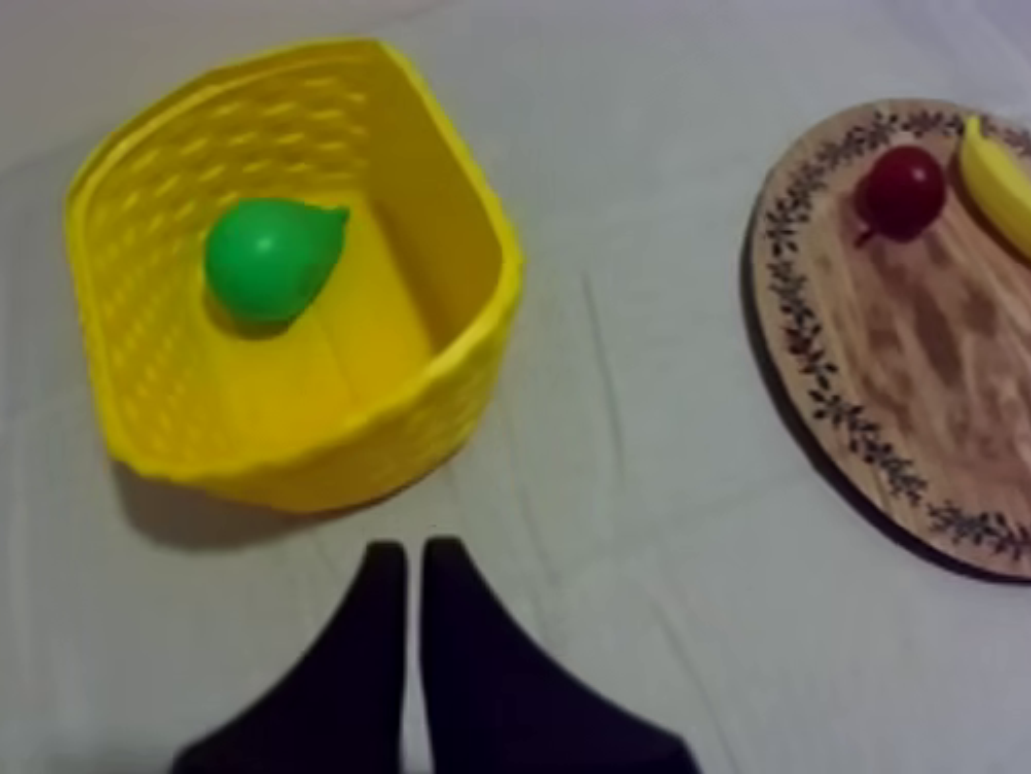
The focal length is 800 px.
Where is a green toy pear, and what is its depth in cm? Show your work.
Position in the image: (272, 256)
Endpoints: (262, 328), (281, 197)
Apparent size = √((281 − 262)² + (328 − 197)²) = 132 px
Actual size ≈ 7.5 cm
Depth = focal length × actual size / apparent size = 800 × 7.5 / 132 = 45.5 cm
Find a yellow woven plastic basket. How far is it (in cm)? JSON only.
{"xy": [371, 423], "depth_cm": 30.5}
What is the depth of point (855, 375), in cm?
37.8
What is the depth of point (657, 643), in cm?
34.9
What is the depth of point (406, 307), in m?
0.46
